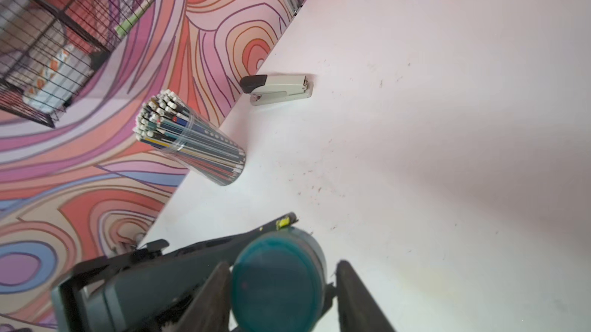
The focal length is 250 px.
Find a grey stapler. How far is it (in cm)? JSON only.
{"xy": [276, 88], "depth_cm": 50.1}
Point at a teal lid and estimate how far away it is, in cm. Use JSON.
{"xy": [276, 291], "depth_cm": 8.3}
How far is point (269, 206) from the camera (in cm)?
42.3
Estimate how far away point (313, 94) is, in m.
0.494
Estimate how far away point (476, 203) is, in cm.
28.7
